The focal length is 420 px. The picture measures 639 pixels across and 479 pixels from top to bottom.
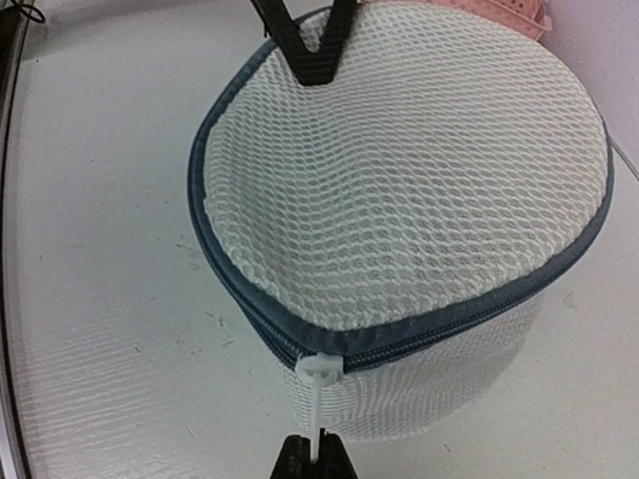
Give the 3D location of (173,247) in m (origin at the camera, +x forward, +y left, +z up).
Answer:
(0.279, 0.102, -0.006)

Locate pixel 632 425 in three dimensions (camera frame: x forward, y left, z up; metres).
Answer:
(0.264, -0.272, -0.160)

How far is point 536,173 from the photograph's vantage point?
0.135 meters

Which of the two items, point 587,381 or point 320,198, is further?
point 587,381

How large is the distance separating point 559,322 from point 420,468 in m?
0.174

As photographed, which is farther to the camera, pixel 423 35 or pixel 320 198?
pixel 423 35

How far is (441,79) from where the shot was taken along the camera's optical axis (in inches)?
6.29

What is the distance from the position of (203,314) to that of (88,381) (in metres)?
0.087

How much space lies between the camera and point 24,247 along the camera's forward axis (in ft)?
0.833

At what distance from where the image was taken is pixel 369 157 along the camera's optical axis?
0.144 metres

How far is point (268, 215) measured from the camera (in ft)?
0.417

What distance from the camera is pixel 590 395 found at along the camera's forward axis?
27.3 centimetres

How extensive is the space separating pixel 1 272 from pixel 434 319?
0.291 m

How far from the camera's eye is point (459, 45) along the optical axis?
0.164 m

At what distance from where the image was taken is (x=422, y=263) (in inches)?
4.67

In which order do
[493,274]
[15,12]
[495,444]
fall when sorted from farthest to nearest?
[15,12] > [495,444] > [493,274]

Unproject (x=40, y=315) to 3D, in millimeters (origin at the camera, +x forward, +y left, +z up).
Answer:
(232, 187, -51)

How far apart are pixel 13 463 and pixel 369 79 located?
0.284m

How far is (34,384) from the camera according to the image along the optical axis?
20.9 cm

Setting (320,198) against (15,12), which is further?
(15,12)

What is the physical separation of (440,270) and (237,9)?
477 millimetres

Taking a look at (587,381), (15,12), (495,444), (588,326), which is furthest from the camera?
(15,12)

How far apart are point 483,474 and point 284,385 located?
0.148 meters
